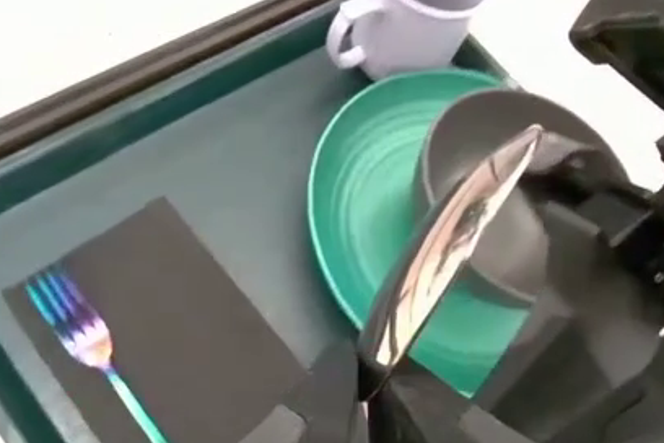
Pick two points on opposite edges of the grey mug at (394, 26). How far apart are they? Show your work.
True span ≈ 9.4 cm
Edge pixels: (331, 26), (467, 26)
Span in the image = 467 − 331 = 136 px
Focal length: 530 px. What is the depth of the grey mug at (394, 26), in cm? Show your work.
Depth = focal length × true span ÷ span in the image = 530 × 9.4 ÷ 136 = 36.6 cm
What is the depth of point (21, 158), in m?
0.329
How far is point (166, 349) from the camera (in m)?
0.318
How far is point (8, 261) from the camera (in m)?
0.324
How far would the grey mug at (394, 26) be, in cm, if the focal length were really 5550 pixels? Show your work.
Depth = focal length × true span ÷ span in the image = 5550 × 9.4 ÷ 136 = 383.6 cm
